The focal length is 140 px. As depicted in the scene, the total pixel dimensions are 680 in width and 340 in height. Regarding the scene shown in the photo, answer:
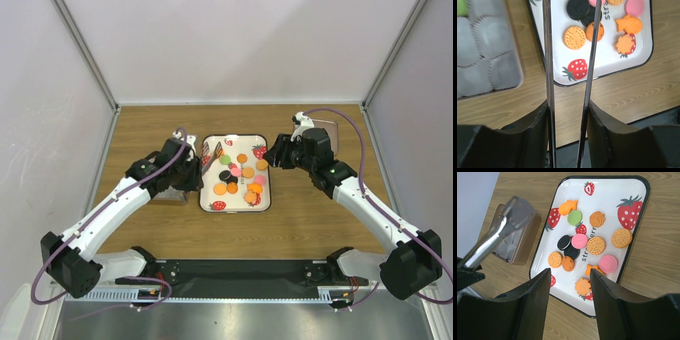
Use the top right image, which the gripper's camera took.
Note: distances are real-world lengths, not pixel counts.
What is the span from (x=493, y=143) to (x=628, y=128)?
2.38 inches

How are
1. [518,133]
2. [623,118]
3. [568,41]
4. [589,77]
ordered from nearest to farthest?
[518,133]
[589,77]
[568,41]
[623,118]

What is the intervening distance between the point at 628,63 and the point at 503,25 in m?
0.285

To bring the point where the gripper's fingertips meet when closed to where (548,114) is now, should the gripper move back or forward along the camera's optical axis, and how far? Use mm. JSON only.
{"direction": "back", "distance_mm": 27}

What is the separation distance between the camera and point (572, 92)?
32.8 cm

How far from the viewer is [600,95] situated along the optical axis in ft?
1.138

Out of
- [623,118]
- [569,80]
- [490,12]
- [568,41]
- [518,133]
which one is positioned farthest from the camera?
[623,118]

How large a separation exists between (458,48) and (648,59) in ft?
1.293

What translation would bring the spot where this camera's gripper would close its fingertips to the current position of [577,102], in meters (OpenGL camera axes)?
(0.022, -0.024, -0.188)

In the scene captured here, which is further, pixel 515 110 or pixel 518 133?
pixel 515 110

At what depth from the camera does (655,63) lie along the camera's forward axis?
360 mm

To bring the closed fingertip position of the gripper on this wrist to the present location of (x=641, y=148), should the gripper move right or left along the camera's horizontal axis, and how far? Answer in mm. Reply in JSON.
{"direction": "right", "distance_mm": 22}

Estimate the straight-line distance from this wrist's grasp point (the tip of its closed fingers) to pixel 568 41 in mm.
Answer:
173

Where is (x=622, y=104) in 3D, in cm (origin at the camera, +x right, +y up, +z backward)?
(14.3, -5.1, -36.8)

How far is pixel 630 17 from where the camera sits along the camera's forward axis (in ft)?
0.972

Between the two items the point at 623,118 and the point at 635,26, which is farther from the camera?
the point at 623,118

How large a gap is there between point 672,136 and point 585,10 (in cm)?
28.9

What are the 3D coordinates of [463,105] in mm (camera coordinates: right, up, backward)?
(-223, -42, -282)

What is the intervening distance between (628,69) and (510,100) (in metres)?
0.282

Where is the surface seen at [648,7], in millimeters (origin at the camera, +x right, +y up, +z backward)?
(177, 174, -304)

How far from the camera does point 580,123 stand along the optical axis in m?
0.354

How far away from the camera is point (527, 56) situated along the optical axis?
0.941 feet

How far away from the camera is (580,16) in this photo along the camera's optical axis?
272 millimetres

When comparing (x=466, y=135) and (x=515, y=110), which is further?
(x=515, y=110)

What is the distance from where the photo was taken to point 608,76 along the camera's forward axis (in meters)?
0.339

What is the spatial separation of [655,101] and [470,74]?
0.458m

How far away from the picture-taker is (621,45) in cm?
30.7
